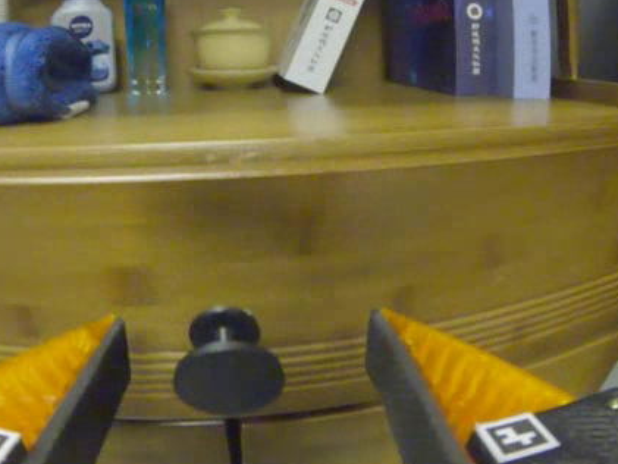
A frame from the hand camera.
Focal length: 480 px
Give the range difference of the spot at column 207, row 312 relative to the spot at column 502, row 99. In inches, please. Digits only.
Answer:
-5.3
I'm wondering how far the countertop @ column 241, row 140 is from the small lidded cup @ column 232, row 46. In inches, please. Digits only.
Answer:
9.9
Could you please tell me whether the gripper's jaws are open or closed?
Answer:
The gripper's jaws are open.
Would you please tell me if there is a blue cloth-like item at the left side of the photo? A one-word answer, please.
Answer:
Yes
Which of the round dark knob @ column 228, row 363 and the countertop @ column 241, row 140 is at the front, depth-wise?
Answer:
round dark knob
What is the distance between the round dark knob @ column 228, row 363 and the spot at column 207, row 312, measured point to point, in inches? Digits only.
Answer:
1.4
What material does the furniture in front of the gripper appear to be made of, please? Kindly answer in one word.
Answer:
Wood
